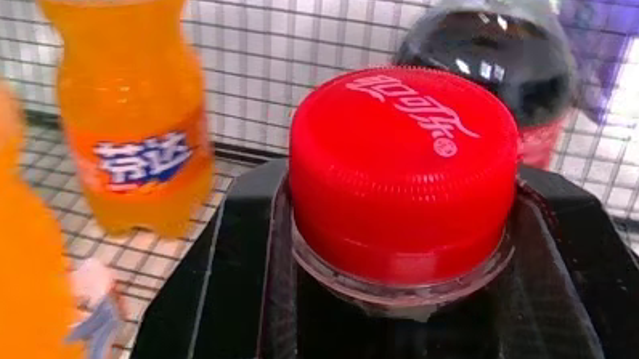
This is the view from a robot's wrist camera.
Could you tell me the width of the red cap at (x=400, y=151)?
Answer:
1.1in
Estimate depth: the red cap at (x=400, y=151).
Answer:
3.0in
